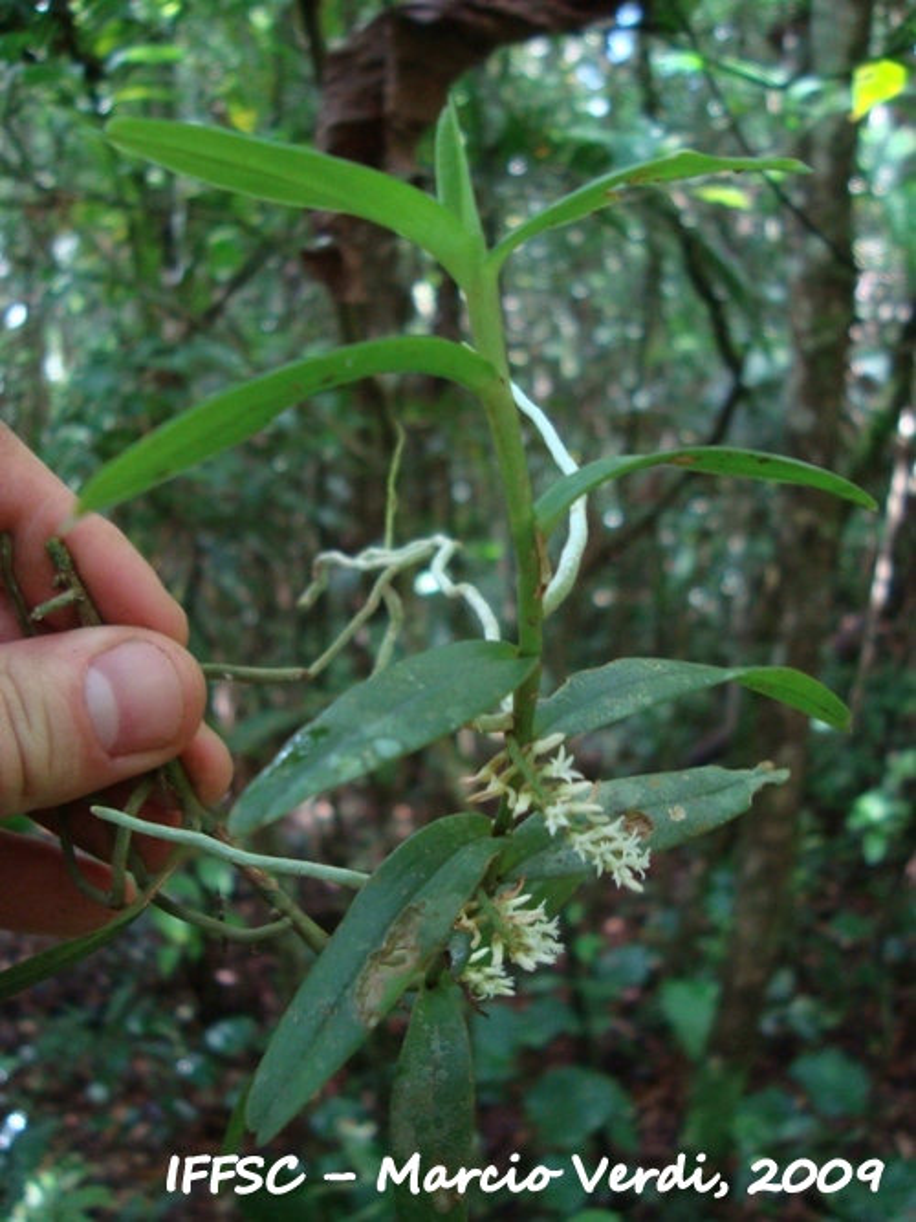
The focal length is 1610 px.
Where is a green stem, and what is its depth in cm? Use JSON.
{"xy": [513, 488], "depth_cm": 24.7}
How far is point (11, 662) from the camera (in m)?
0.299
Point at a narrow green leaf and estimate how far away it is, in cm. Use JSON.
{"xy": [266, 405], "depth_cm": 22.4}
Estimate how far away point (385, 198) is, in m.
0.235
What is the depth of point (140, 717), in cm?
29.6
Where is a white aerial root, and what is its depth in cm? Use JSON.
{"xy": [576, 508], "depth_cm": 28.4}
